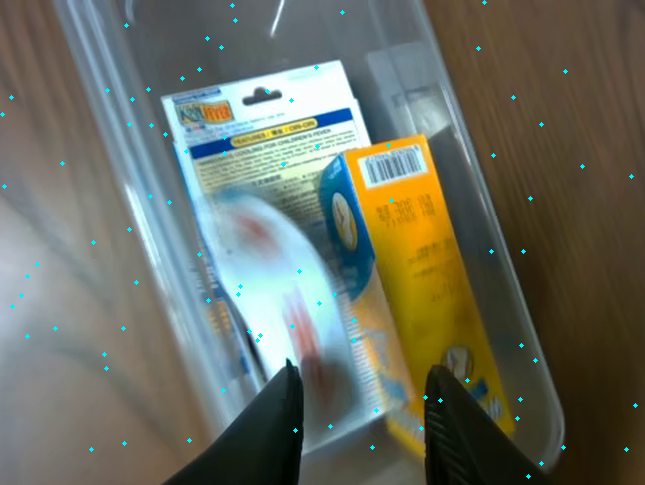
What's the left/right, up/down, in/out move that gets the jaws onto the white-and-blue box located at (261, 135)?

The gripper-frame move from the fingertips to the white-and-blue box located at (261, 135) is 5.4 cm to the left, 2.7 cm up and 15.6 cm forward.

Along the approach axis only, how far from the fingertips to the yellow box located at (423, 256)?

The along-axis distance from the fingertips to the yellow box located at (423, 256) works out to 9.3 cm.

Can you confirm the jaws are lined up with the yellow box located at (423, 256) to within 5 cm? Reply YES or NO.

YES

